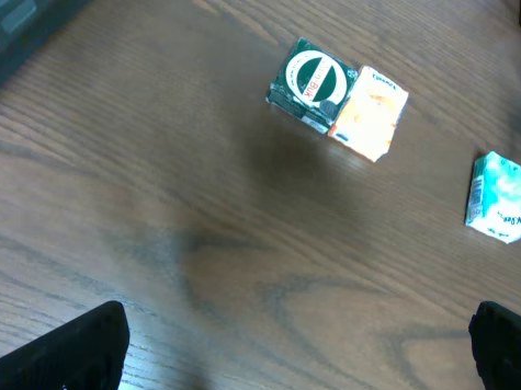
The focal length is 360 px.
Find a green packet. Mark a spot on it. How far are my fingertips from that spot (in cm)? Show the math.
Where the fingertips would meet: pixel (292, 324), depth ≈ 9.5 cm
Green packet: pixel (312, 83), depth ≈ 30.6 cm
Ahead = object depth − fingertip depth = 30.6 − 9.5 = 21.1 cm
Right of the fingertips ≈ 1.4 cm
Down from the fingertips ≈ -13.2 cm
Straight-line distance = √(ahead² + right² + down²) = √(21.1² + 1.4² + (-13.2)²) = 24.9 cm
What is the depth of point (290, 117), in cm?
32.0
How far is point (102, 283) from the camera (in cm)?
24.6
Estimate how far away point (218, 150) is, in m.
0.29
